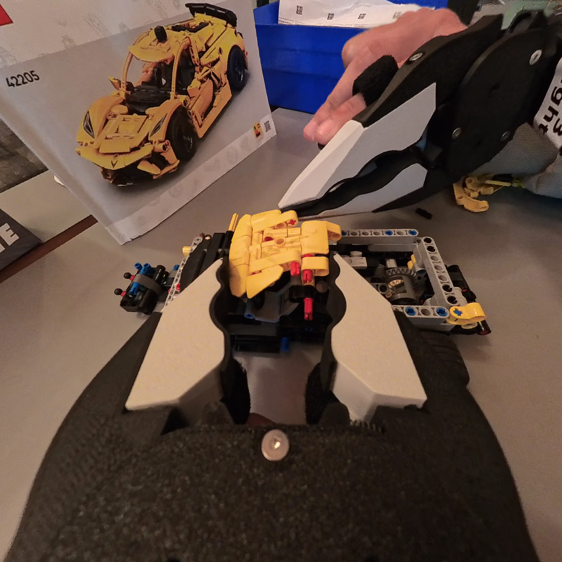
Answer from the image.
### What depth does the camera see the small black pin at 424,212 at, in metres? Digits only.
0.235

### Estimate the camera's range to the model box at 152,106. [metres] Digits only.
0.213

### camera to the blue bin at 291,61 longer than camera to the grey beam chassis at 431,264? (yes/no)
yes

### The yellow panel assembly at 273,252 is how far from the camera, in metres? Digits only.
0.139

